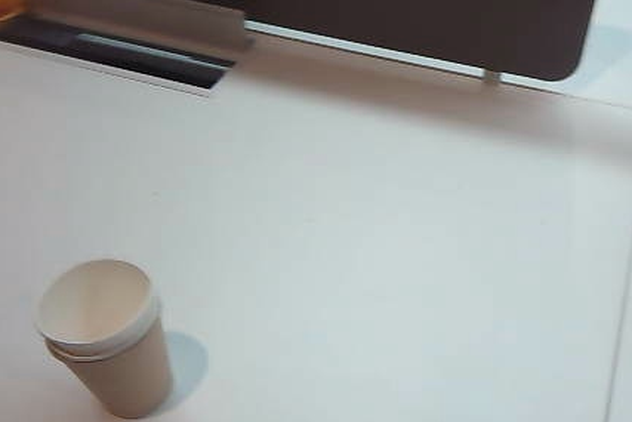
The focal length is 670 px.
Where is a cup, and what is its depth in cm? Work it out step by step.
Position in the image: (99, 313)
Edge pixels: (61, 276), (170, 386)
Size in the image = sqrt((170 - 61)**2 + (386 - 276)**2) = 155 px
Actual size ~ 11.7 cm
Distance = focal length * actual size / size in the image = 670 * 11.7 / 155 = 50.6 cm
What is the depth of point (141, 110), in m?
0.796
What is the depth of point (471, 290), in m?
0.610
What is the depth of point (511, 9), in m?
0.762
